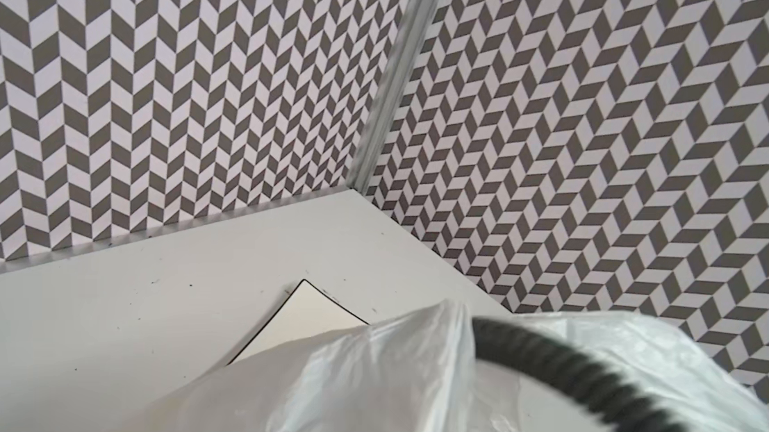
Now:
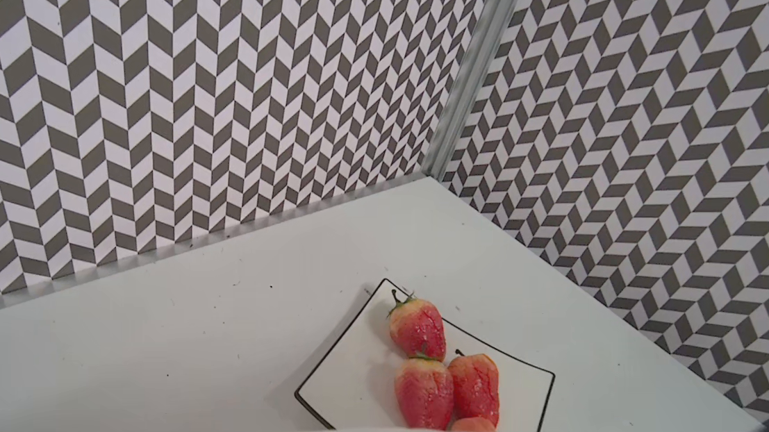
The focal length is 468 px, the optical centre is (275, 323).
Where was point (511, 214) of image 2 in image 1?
[428, 226]
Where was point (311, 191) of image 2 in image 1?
[236, 196]
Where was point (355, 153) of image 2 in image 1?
[279, 162]
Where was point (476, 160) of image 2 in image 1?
[395, 175]
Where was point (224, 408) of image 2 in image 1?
[136, 402]
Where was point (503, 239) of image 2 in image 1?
[421, 251]
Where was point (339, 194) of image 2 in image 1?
[265, 201]
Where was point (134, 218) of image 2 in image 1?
[49, 212]
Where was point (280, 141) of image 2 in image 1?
[204, 144]
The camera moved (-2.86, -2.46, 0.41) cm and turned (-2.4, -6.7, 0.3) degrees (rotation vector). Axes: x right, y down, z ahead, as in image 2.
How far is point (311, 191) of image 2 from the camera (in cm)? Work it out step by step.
In image 1: (236, 196)
Lens distortion: small, but non-square pixels can throw off triangulation
Depth by eye ≈ 68.8 cm
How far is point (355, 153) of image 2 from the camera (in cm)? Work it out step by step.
In image 1: (279, 162)
Lens distortion: small, but non-square pixels can throw off triangulation
Depth by eye ≈ 71.0 cm
